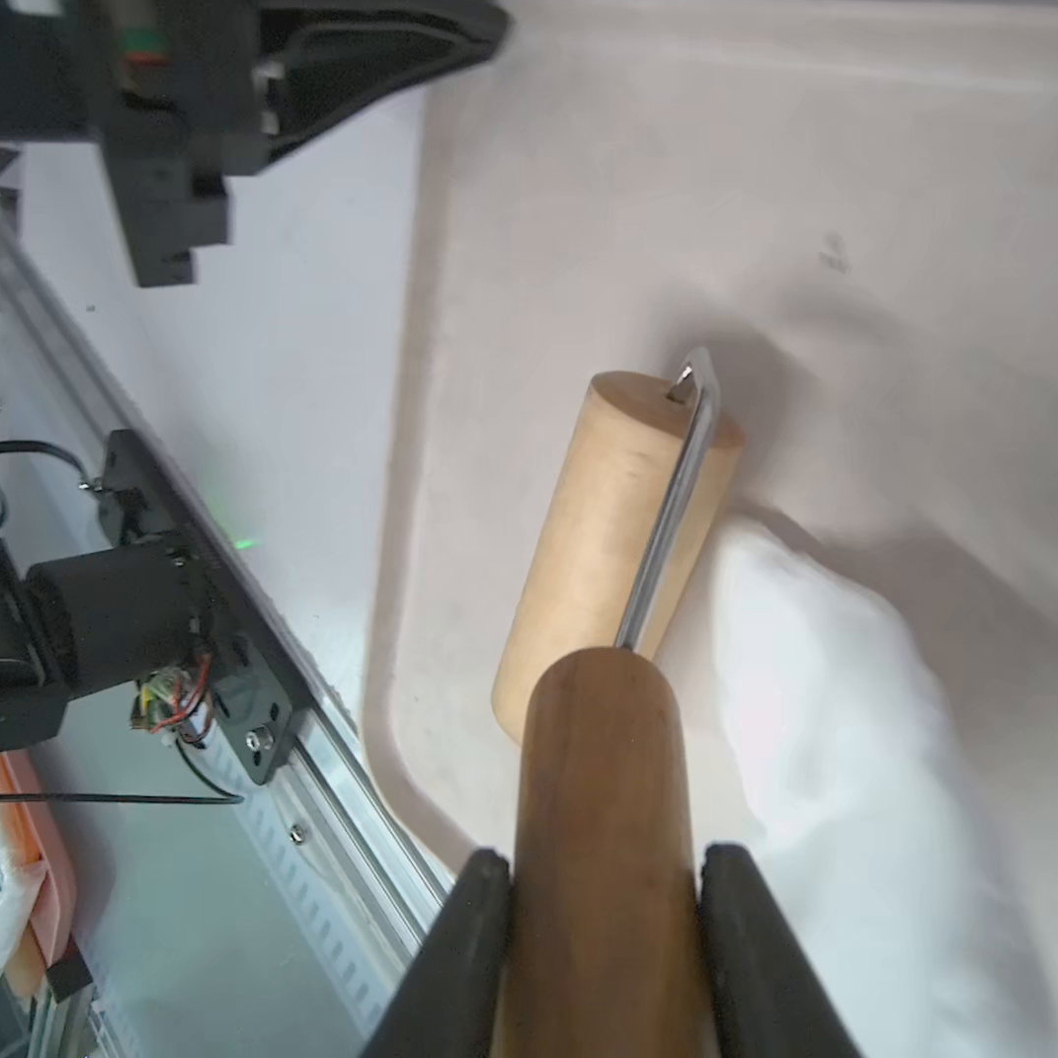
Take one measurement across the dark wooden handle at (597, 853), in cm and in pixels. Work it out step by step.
Real size ≈ 2.2 cm
Opposite edges: (516, 853), (691, 853)
Size in the image = 691 - 516 = 175 px
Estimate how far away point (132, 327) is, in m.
0.36
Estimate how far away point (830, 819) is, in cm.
17.2
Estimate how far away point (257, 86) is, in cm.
14.2
